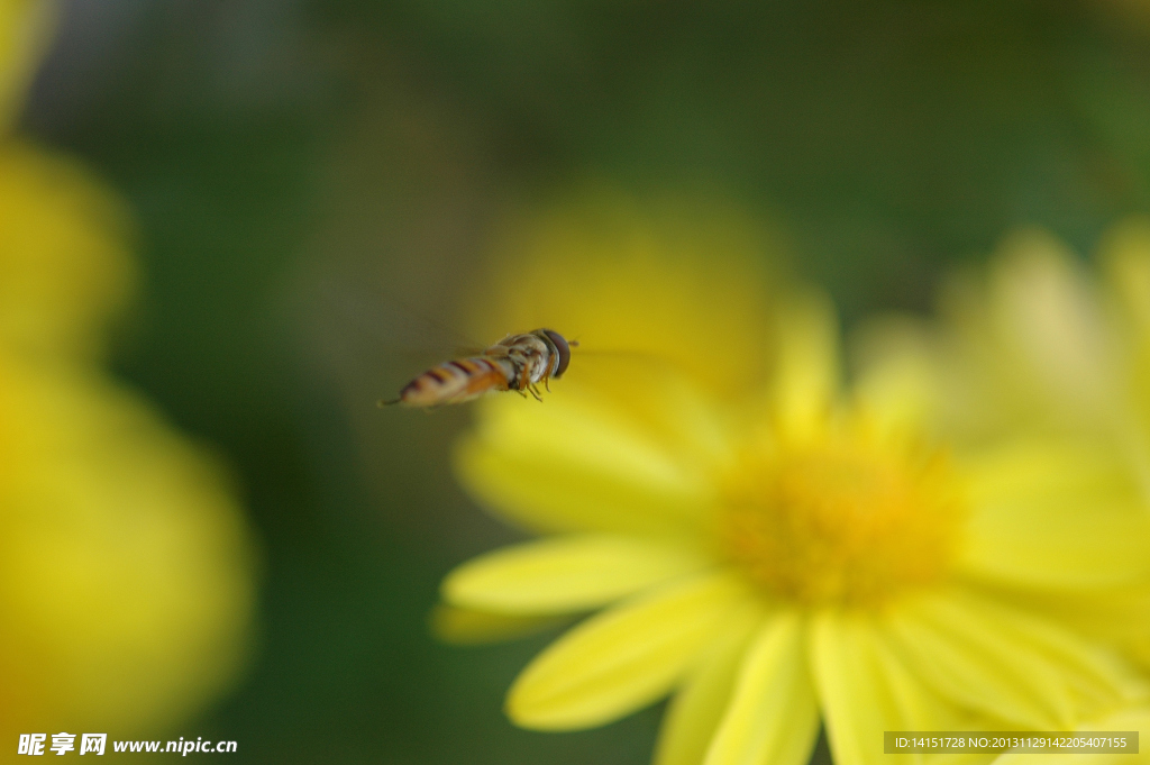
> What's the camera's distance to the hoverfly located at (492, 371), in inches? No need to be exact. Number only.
3
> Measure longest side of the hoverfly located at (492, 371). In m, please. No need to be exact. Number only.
0.01
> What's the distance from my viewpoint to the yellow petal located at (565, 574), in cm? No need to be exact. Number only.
9
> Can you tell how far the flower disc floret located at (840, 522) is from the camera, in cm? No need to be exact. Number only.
9
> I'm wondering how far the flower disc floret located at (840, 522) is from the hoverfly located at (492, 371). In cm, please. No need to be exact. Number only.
2
